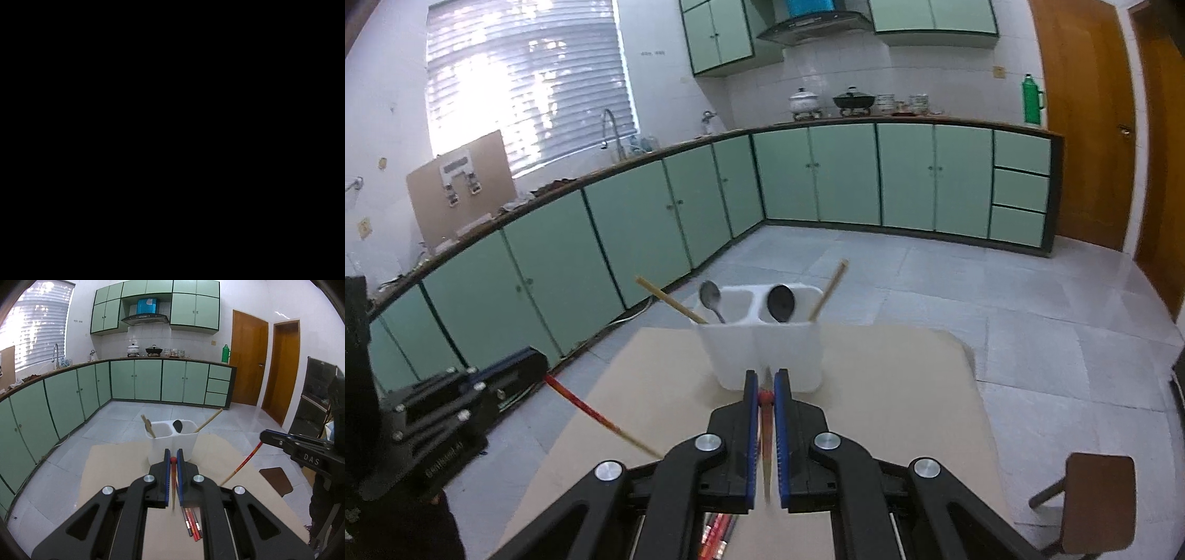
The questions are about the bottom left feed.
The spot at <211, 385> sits 2008 millimeters from the camera.
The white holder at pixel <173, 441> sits 347 millimeters from the camera.
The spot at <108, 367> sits 1956 millimeters from the camera.
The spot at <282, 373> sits 1824 millimeters from the camera.
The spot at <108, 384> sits 2049 millimeters from the camera.
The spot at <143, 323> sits 1932 millimeters from the camera.
